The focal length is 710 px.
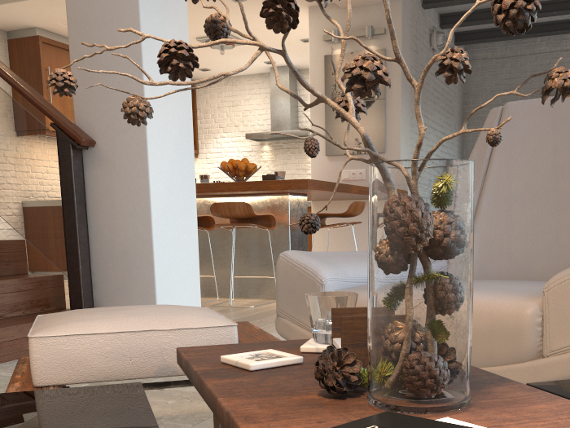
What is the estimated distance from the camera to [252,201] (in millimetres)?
5856

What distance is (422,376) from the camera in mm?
753

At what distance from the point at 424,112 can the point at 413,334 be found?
7907 mm

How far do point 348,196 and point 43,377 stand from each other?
5384mm

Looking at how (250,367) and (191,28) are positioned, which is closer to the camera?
(250,367)

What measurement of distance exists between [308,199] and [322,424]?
658 cm

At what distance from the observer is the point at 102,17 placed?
12.7ft

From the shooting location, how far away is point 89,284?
388cm

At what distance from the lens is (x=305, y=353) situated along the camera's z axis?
1.17m

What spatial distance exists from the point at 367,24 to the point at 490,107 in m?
3.44

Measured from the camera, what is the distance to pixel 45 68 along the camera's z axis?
8.72 m

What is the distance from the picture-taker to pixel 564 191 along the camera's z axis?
87.8 inches

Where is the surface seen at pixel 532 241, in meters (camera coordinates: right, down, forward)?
(0.79, 0.09, 2.25)

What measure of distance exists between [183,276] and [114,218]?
1.58 ft

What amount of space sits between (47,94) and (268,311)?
4.96 metres

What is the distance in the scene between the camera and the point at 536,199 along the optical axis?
7.51 feet

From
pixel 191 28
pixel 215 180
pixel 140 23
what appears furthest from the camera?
pixel 215 180

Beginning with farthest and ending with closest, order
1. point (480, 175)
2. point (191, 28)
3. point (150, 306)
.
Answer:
point (191, 28) > point (480, 175) > point (150, 306)

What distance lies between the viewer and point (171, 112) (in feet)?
13.0

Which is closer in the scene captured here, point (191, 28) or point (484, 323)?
point (484, 323)

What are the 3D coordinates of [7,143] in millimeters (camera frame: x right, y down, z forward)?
(-1494, -360, 4055)

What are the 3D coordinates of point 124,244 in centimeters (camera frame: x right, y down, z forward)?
(-85, 17, 382)
